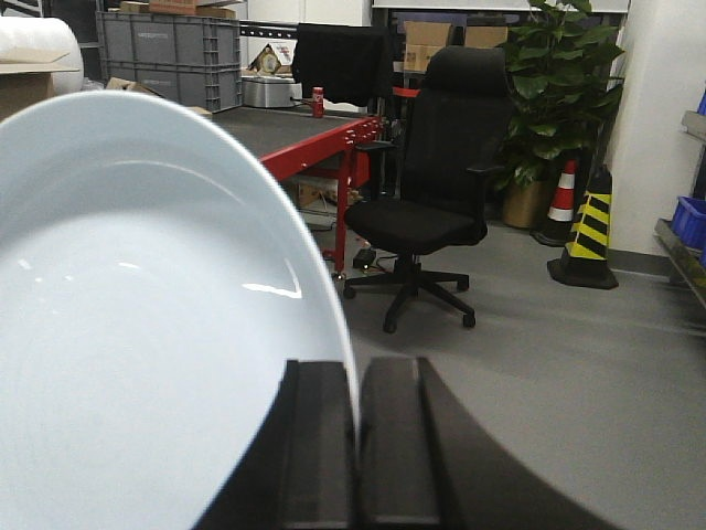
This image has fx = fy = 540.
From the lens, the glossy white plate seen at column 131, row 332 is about 17.2 centimeters away.
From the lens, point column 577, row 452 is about 165.9 centimeters away.
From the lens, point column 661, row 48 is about 253.8 centimeters away.
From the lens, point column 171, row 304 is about 17.2 centimeters away.
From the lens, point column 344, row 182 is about 256.1 centimeters away.
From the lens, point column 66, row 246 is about 18.1 centimeters away.
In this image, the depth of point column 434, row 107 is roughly 242.0 centimeters.
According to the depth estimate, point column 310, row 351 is 15.4 centimeters from the camera.
